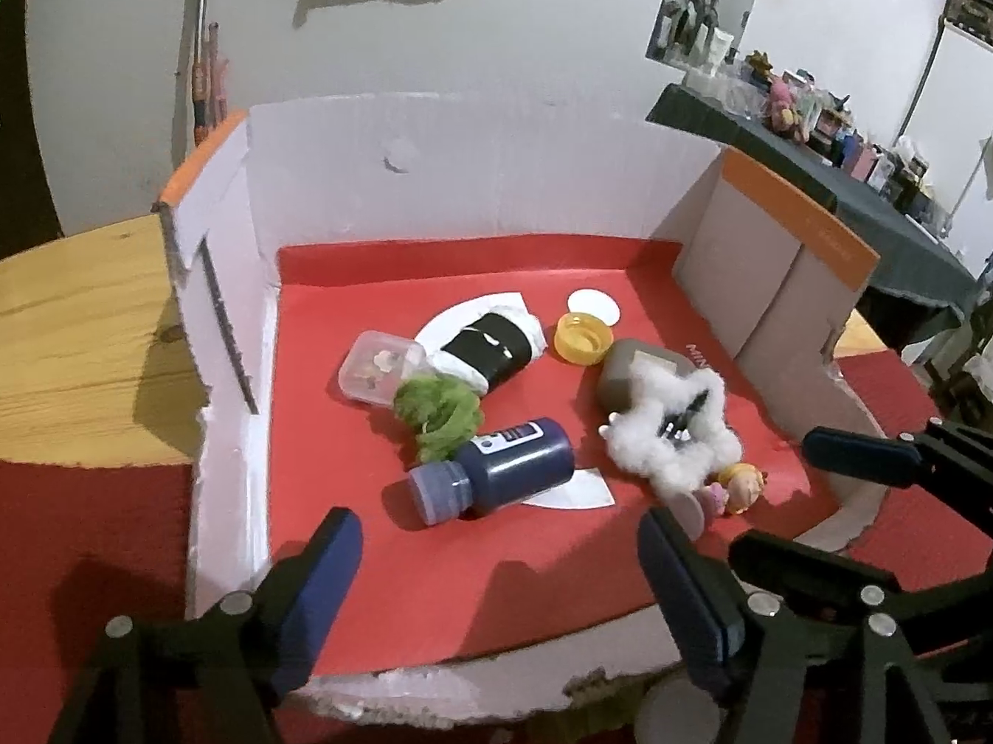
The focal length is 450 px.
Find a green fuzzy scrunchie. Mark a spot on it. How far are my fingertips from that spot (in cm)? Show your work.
Where the fingertips would meet: at (498, 512), depth ~ 13.1 cm
Green fuzzy scrunchie: at (440, 411), depth ~ 17.2 cm
Ahead = object depth - fingertip depth = 17.2 - 13.1 = 4.1 cm
Right of the fingertips ~ -2.2 cm
Down from the fingertips ~ -2.8 cm
Total distance = sqrt(ahead**2 + right**2 + down**2) = sqrt(4.1**2 + (-2.2)**2 + (-2.8)**2) = 5.4 cm
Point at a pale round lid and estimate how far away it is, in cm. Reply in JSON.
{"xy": [676, 725], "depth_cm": 10.7}
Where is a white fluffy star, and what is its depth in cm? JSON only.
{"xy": [676, 433], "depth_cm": 19.5}
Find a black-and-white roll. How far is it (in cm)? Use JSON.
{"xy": [491, 349], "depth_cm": 20.1}
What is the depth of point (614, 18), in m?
1.010
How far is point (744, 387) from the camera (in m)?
0.244
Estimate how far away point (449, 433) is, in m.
0.168
